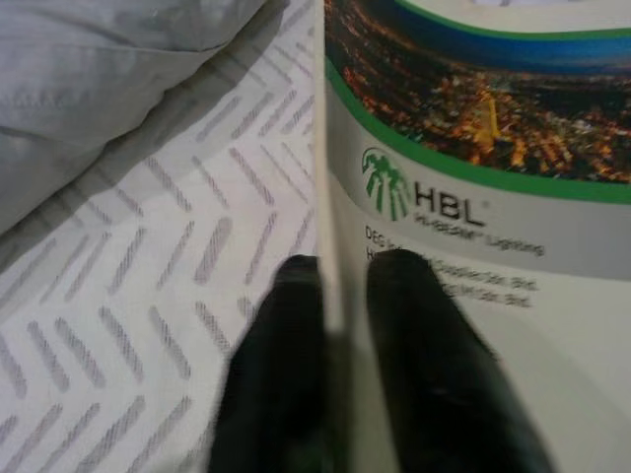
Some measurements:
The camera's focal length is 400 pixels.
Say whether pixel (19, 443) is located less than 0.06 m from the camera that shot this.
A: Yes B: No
B
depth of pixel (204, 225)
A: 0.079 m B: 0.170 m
B
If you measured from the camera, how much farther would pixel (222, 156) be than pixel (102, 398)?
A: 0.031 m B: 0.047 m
A
